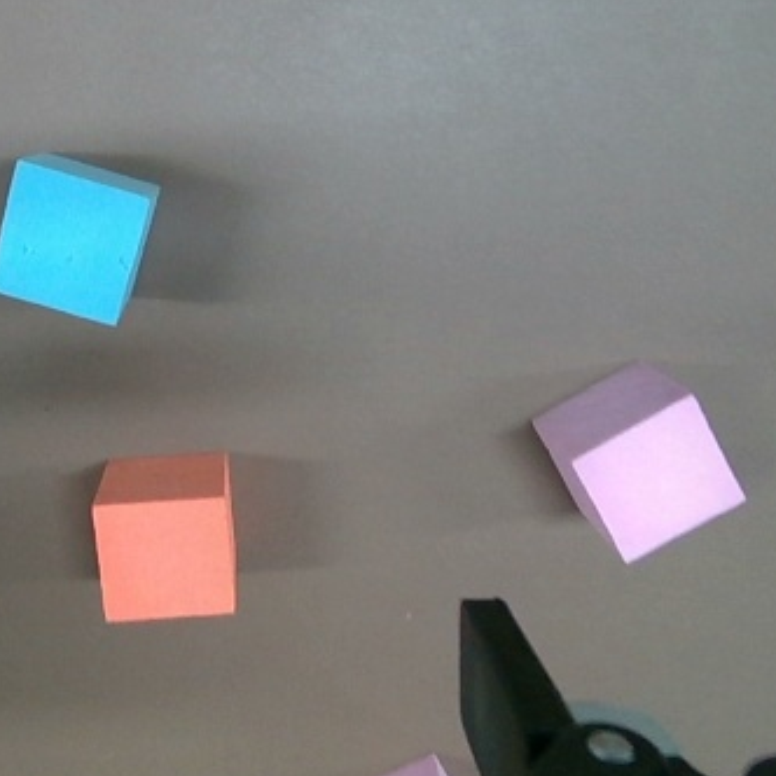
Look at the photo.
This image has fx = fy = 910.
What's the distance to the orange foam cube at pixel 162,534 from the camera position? 16.4 in
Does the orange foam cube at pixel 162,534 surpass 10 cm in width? no
